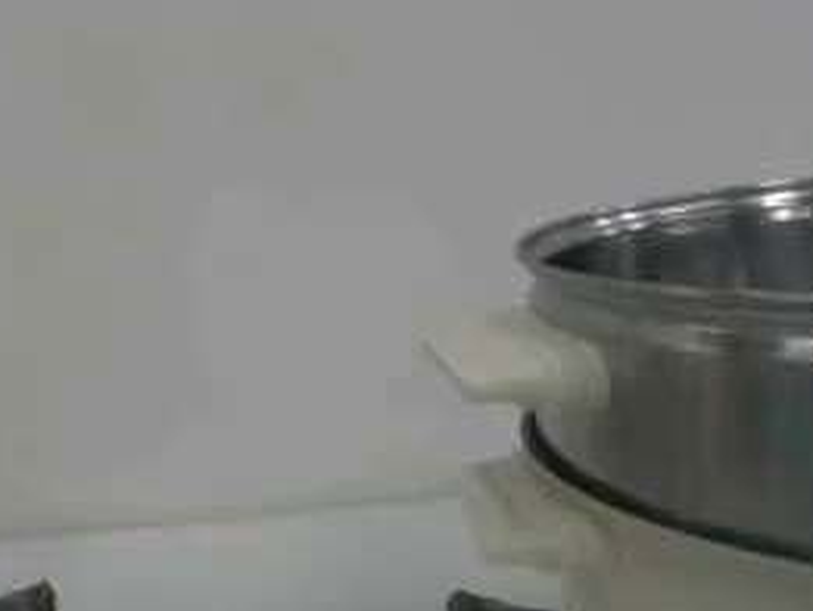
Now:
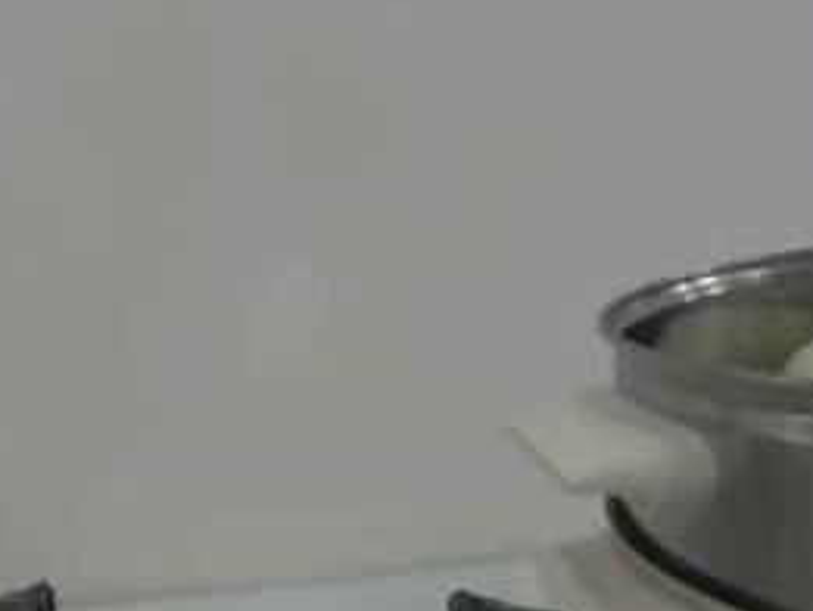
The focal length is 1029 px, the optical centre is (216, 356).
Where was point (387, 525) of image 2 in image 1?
[340, 460]
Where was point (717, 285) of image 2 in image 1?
[639, 220]
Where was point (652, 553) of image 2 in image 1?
[556, 465]
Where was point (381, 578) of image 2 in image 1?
[332, 511]
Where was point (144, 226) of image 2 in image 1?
[104, 158]
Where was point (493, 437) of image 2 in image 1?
[446, 375]
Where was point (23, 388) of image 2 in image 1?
out of view
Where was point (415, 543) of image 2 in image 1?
[368, 478]
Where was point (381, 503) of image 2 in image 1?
[335, 438]
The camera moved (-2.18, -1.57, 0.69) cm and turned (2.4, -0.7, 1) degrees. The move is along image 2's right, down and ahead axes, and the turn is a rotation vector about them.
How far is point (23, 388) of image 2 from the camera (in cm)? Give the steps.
Match in image 1: out of view, so can't triangulate
Estimated depth ≈ 72.0 cm
